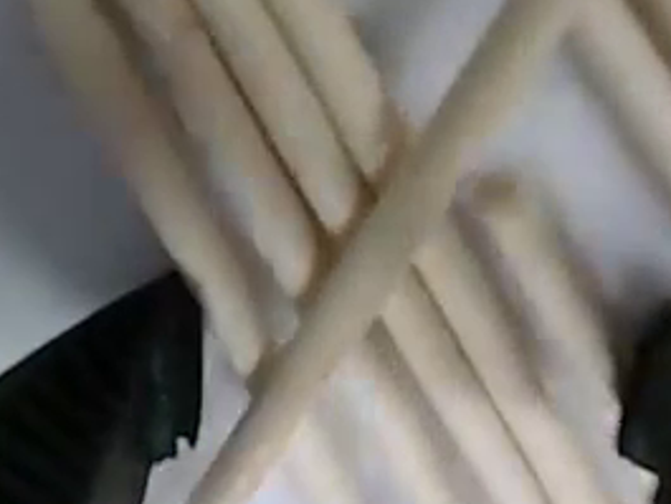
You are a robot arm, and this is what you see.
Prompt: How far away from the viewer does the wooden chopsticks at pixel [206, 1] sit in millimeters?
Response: around 104 mm

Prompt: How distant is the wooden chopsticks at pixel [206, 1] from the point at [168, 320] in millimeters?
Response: around 33 mm

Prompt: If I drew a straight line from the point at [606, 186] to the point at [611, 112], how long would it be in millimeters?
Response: around 8 mm

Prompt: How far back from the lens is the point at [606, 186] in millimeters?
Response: around 118 mm

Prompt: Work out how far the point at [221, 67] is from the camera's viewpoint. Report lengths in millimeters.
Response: around 109 mm

